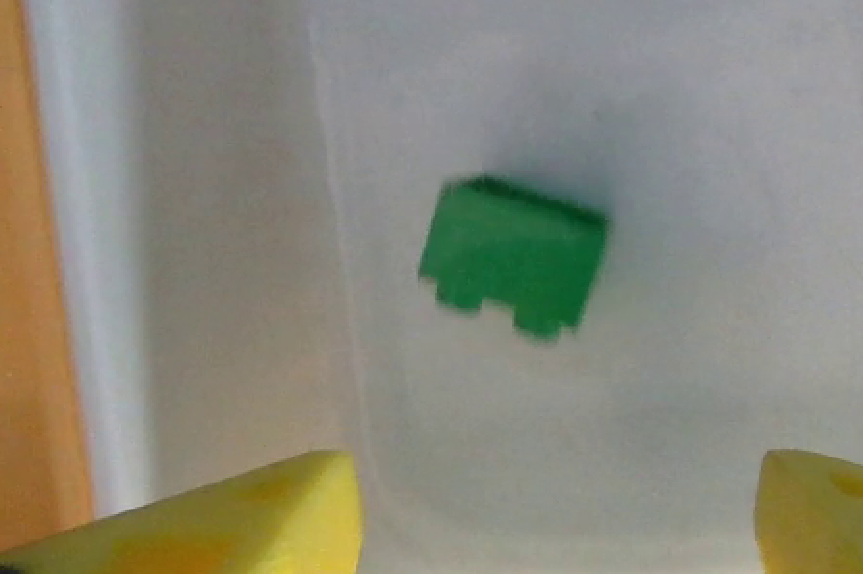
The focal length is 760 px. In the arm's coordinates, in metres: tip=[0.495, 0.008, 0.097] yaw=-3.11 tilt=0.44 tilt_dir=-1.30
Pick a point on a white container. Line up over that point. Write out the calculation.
White container: pixel (806, 6)
Where the gripper would land: (592, 350)
Gap right in the picture ~ 0.045 m
Gap up in the picture ~ 0.075 m
Picture right, in the arm's axes = (cos(yaw), sin(yaw)) = (cos(-3.11), sin(-3.11)) = (-1.000, -0.032)
Picture up, in the arm's axes = (-sin(yaw), cos(yaw)) = (0.032, -1.000)
Move = gap right * picture right + gap up * picture up = 0.045 * (-1.000, -0.032) + 0.075 * (0.032, -1.000) = (-0.043, -0.076) m
New position = tip + move = (0.495, 0.008) + (-0.043, -0.076) = (0.452, -0.068) m
Length of the move = sqrt((-0.043)**2 + (-0.076)**2) = 0.087 m
Already lined up (within 0.02 m)? 0.087 >= 0.02, so no
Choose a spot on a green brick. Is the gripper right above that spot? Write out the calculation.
Green brick: pixel (515, 247)
Where the gripper would land: (592, 350)
Gap right in the picture ~ -0.012 m
Gap up in the picture ~ 0.026 m
Picture right, in the arm's axes = (cos(yaw), sin(yaw)) = (cos(-3.11), sin(-3.11)) = (-1.000, -0.032)
Picture up, in the arm's axes = (-sin(yaw), cos(yaw)) = (0.032, -1.000)
Move = gap right * picture right + gap up * picture up = -0.012 * (-1.000, -0.032) + 0.026 * (0.032, -1.000) = (0.013, -0.026) m
New position = tip + move = (0.495, 0.008) + (0.013, -0.026) = (0.508, -0.018) m
Length of the move = sqrt(0.013**2 + (-0.026)**2) = 0.029 m
Lined up (within 0.02 m)? 0.029 >= 0.02, so no
